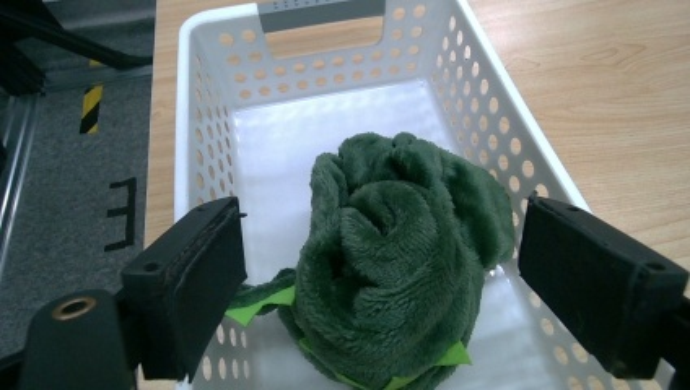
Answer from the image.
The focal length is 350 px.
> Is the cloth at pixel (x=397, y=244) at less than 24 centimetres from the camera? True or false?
True
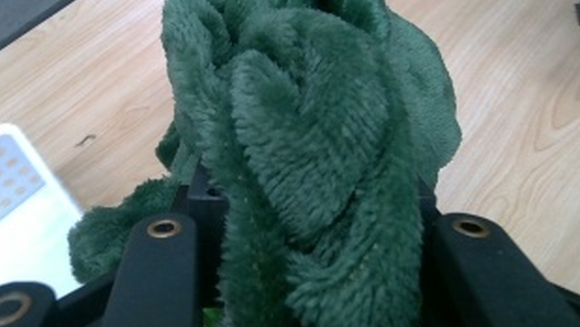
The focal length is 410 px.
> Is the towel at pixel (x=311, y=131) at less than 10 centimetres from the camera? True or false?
True
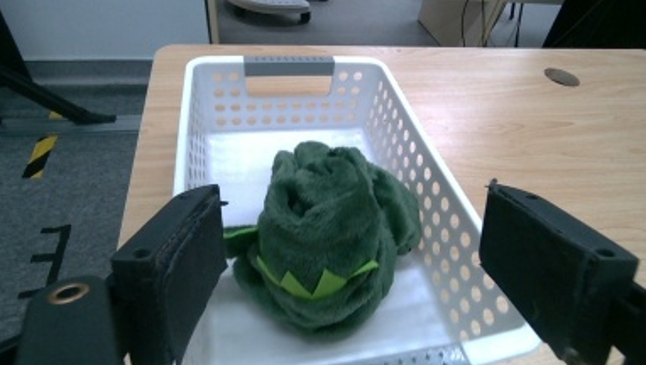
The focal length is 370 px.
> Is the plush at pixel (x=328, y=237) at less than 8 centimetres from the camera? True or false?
False
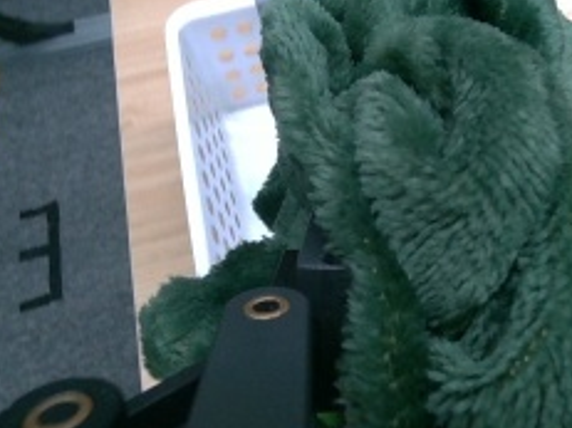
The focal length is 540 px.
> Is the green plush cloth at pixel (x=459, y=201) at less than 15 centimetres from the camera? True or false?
True
